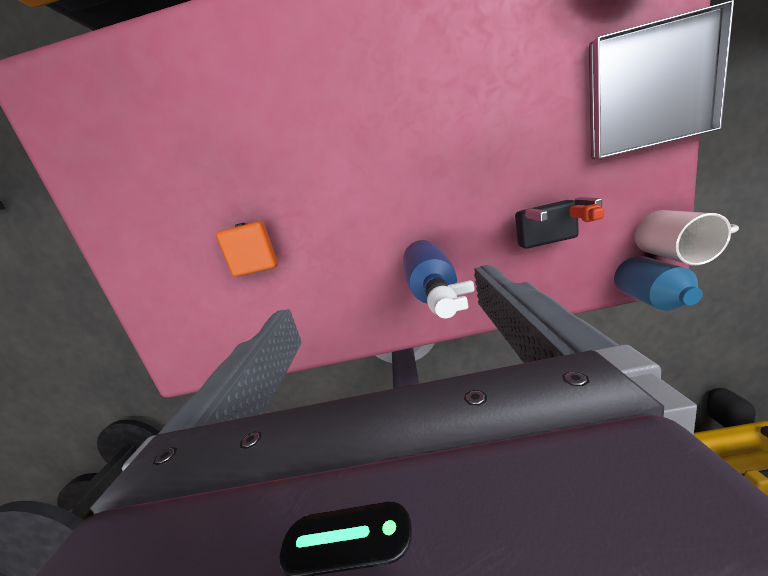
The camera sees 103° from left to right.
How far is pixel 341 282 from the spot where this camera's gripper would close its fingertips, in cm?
45.6

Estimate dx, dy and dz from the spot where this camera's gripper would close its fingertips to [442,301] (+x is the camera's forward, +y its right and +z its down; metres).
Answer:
(0.181, 0.069, 0.005)

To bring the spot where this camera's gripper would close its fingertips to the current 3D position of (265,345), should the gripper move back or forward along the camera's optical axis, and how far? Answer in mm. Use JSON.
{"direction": "back", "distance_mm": 38}

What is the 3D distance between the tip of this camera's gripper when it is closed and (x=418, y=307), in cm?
47.0

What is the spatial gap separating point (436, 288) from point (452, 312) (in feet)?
0.122

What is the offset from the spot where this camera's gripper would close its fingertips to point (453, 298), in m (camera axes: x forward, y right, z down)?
(0.187, 0.084, 0.001)

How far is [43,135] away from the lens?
21.57 inches

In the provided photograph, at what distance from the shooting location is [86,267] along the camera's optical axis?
141.2 centimetres

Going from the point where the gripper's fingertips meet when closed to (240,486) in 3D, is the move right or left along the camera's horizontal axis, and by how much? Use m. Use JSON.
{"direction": "left", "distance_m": 0.027}

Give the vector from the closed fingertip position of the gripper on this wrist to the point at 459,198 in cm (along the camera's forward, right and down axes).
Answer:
(39.3, 14.2, -17.9)

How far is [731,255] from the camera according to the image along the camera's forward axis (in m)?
1.381

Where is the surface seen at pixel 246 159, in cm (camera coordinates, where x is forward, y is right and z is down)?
(55.9, -24.9, -23.3)

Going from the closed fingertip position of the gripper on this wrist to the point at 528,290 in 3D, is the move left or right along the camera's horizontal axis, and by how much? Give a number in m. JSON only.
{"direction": "right", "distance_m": 0.062}

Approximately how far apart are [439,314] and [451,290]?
3.6 cm

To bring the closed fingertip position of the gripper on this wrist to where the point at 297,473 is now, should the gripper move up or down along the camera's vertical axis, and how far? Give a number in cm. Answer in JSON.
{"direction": "down", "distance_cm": 2.4}

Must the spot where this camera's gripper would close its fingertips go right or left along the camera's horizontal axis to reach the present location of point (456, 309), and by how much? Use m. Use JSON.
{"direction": "right", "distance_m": 0.087}

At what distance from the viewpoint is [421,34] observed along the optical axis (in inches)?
19.61

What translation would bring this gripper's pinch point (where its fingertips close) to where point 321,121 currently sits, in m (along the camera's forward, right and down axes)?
(0.353, -0.109, -0.302)

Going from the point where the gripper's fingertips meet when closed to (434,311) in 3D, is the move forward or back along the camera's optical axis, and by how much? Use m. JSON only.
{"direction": "forward", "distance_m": 0.205}

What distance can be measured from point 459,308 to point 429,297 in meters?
0.040
